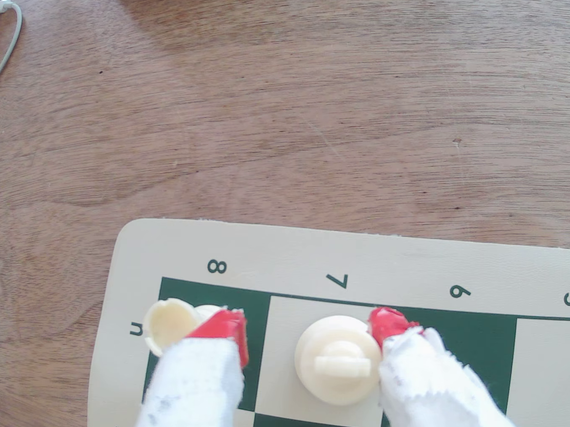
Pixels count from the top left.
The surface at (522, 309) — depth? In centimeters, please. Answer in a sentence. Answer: In camera coordinates, the surface at (522, 309) has a depth of 13.9 cm.
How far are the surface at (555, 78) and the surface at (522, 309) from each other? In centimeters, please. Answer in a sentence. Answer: A straight line from the surface at (555, 78) to the surface at (522, 309) would be 8.7 cm long.
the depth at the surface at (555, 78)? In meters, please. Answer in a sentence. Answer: The range from the camera to the surface at (555, 78) is 0.162 m.
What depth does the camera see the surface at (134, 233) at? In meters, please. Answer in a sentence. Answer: The surface at (134, 233) sits 0.172 m from the camera.
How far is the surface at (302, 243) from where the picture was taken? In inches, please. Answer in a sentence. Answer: The distance between the lens and the surface at (302, 243) is 6.3 in.
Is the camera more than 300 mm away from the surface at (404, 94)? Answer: no
